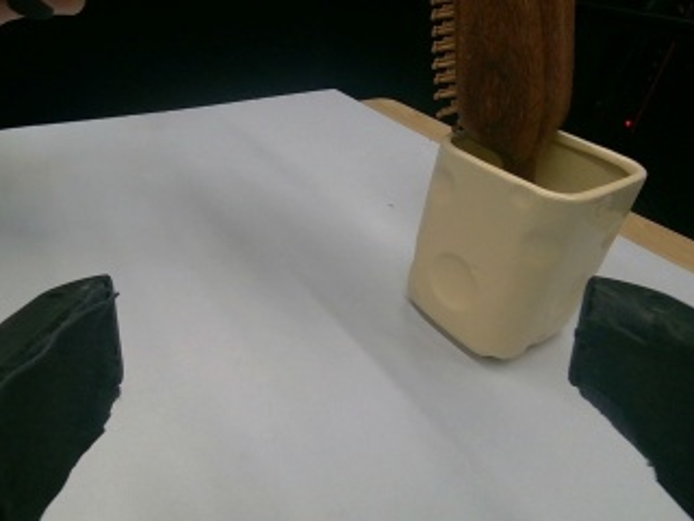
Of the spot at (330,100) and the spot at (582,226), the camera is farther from the spot at (330,100).
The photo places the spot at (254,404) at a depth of twenty-three centimetres.
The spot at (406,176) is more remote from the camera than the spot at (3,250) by sixteen centimetres.
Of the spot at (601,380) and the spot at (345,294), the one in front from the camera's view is the spot at (601,380).
